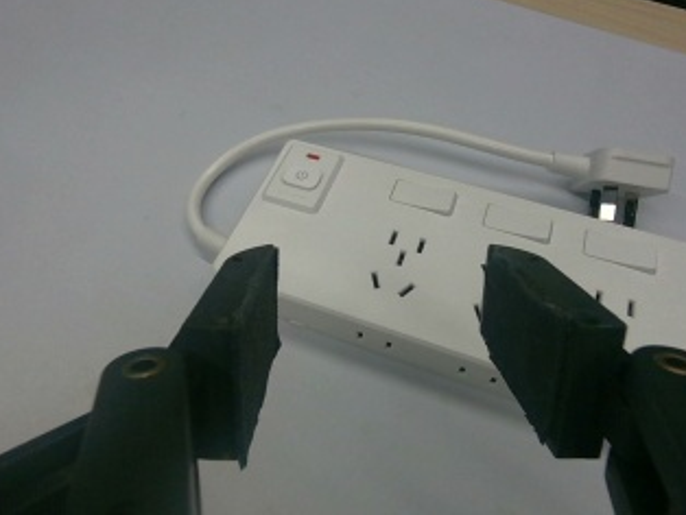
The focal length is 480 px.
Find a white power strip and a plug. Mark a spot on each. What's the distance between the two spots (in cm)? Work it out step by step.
White power strip: pixel (381, 230), depth ≈ 21.3 cm
Plug: pixel (628, 175), depth ≈ 21.7 cm
Difference in the image plane ≈ 11.7 cm
Depth difference = 21.7 - 21.3 = 0.4 cm
Distance = √(difference in the image plane² + depth difference²) = √(11.7² + 0.4²) = 11.7 cm
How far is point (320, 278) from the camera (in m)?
0.201
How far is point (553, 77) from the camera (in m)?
0.303
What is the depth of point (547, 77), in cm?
30.3
